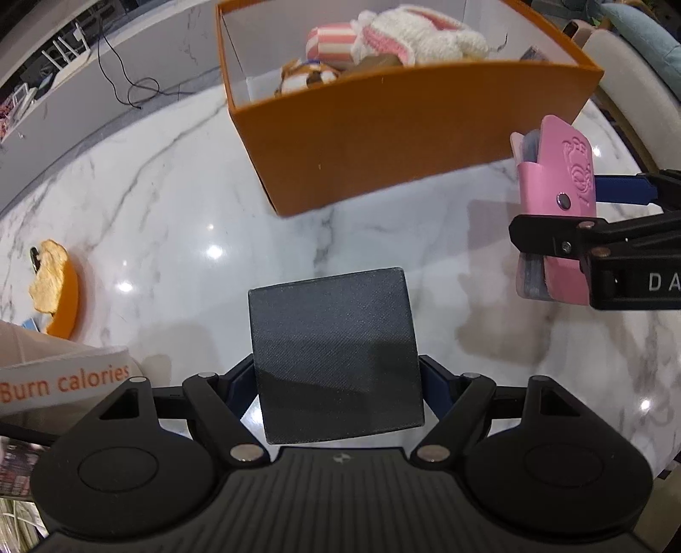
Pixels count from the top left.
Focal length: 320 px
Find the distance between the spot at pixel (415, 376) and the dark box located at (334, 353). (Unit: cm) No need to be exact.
About 3 cm.
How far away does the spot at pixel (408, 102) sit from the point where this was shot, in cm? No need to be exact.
15 cm or so.
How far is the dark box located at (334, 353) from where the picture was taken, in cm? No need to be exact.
It's roughly 12 cm from the lens.
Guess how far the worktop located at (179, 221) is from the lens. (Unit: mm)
254 mm.
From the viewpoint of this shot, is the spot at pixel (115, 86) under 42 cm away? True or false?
false
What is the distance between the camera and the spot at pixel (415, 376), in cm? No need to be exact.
Looks like 12 cm.
